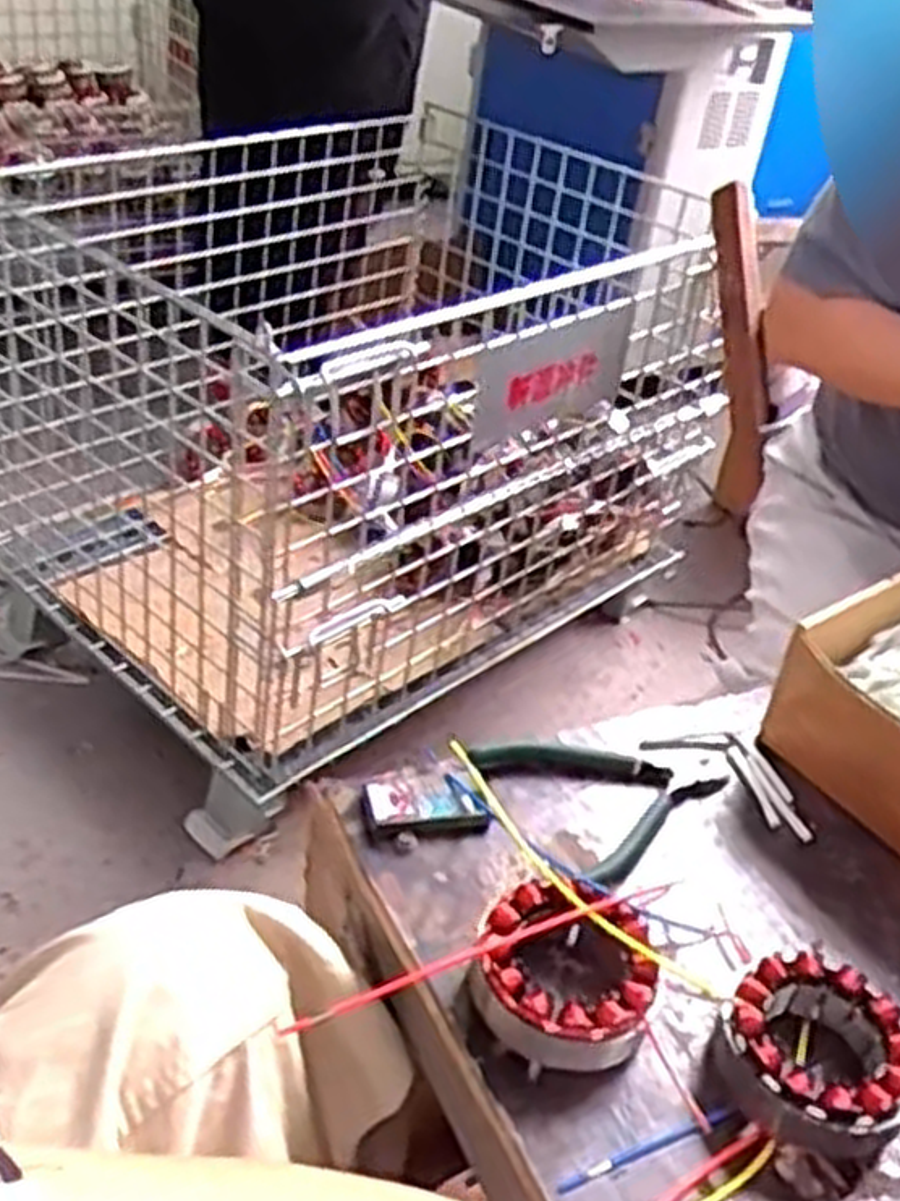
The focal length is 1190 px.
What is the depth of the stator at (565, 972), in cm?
56.8
